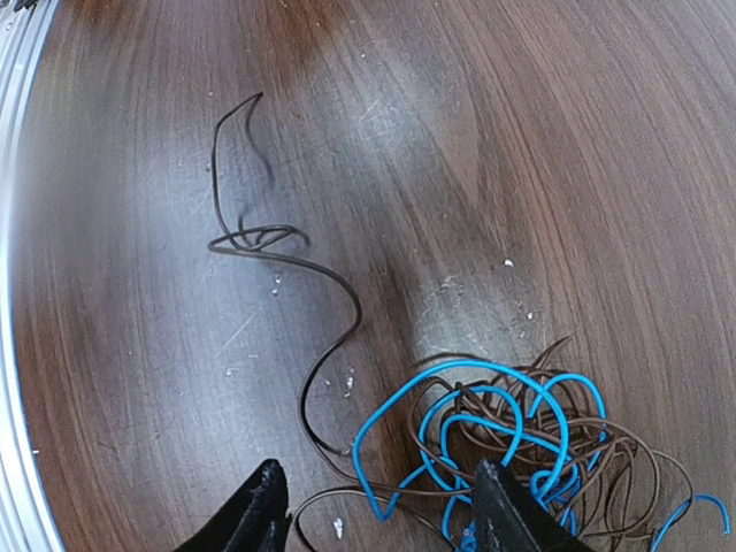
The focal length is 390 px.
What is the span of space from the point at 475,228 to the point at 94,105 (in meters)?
0.233

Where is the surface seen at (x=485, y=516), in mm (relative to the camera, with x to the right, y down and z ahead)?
(27, 59, 80)

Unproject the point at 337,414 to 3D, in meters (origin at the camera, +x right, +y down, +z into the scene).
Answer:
(-0.014, 0.053, 0.141)

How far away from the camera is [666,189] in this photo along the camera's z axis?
141 millimetres

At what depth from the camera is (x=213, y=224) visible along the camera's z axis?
159 millimetres

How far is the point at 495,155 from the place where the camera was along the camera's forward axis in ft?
0.498

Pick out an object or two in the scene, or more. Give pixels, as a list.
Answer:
- metal rail [9,397]

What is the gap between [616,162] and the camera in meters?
0.146

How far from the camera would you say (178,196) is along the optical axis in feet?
0.538

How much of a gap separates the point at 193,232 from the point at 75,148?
0.118 meters

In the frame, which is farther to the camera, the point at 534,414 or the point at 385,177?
the point at 385,177

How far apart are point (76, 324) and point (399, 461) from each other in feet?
0.561

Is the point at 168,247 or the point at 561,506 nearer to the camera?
the point at 561,506

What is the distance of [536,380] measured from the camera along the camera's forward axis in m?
0.135

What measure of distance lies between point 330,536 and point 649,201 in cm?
19.6

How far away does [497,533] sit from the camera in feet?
0.235

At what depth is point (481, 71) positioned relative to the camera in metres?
0.159
